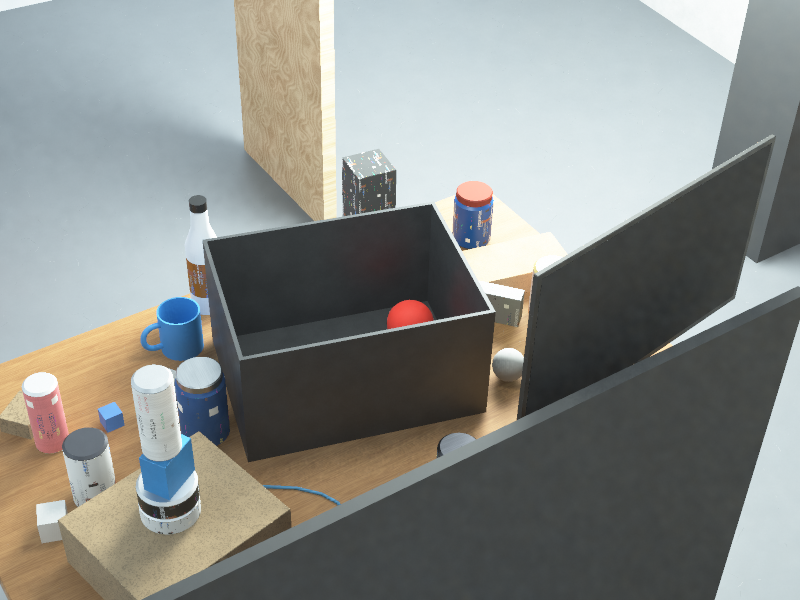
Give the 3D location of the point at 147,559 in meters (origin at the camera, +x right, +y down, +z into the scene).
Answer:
(-0.344, 0.354, 1.705)

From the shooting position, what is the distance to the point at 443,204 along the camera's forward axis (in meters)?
2.507

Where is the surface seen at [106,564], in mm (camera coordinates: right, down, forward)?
(-399, 359, 1697)

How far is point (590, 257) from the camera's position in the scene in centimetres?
173.2

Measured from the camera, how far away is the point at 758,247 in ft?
11.373

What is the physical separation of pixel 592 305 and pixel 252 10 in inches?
77.35

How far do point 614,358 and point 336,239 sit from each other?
0.513m

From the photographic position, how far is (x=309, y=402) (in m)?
1.926

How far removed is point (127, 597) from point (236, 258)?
625 millimetres

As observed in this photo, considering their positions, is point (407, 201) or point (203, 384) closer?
point (203, 384)

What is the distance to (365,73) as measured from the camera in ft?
13.943

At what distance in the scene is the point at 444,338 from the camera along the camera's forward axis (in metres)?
1.926

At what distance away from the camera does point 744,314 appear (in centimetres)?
184.8

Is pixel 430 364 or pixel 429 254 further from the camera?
pixel 429 254

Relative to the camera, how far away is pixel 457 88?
418.8cm

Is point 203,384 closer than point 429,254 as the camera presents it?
Yes

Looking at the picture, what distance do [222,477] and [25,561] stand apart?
12.21 inches

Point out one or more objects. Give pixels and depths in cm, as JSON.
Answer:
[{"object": "monitor", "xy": [641, 281], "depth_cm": 187.6}, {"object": "box", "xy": [505, 302], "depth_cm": 220.0}]
